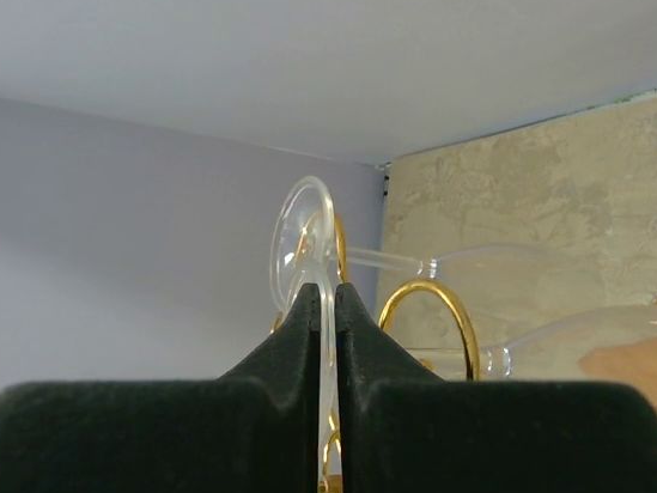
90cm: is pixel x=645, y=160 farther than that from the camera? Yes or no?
no
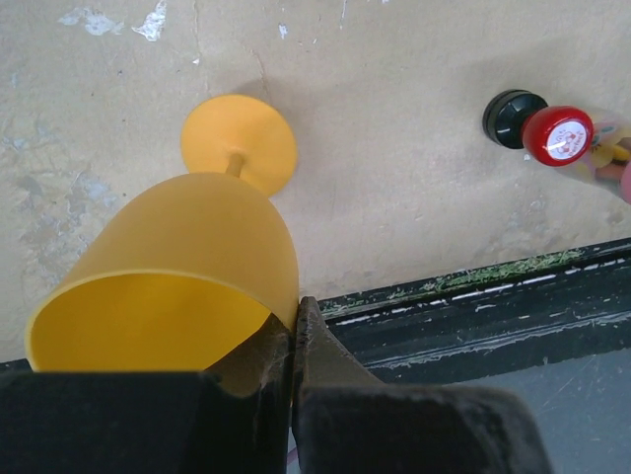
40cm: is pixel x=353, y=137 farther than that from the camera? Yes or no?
no
